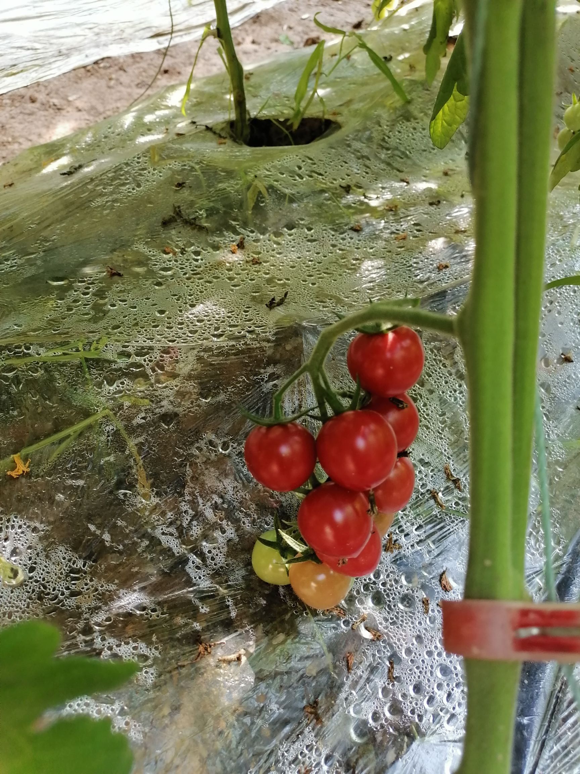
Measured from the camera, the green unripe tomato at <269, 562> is 27.2 cm away.
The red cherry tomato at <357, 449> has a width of 2.5 cm.
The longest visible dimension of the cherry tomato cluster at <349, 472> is 9.4 cm.
